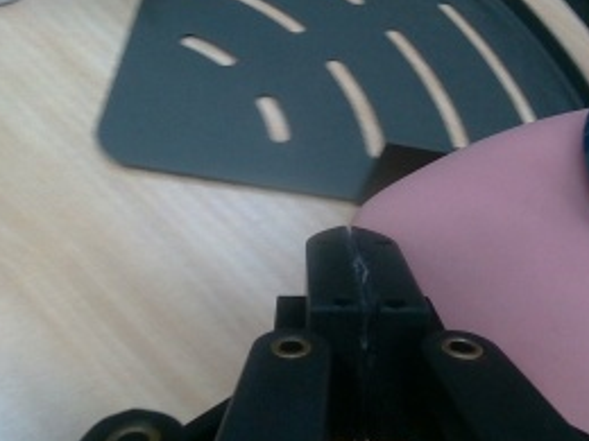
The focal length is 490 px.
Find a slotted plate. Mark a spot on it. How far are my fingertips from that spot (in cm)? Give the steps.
Where the fingertips would meet: at (337, 276), depth ≈ 11.2 cm
Slotted plate: at (286, 73), depth ≈ 21.8 cm
Forward = object depth - fingertip depth = 21.8 - 11.2 = 10.6 cm
Right of the fingertips ≈ -1.4 cm
Down from the fingertips ≈ -8.4 cm
Distance = sqrt(forward^2 + right^2 + down^2) = sqrt(10.6^2 + (-1.4)^2 + (-8.4)^2) = 13.6 cm
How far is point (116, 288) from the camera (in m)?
0.165
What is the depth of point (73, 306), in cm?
16.0
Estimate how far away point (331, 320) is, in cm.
8.0
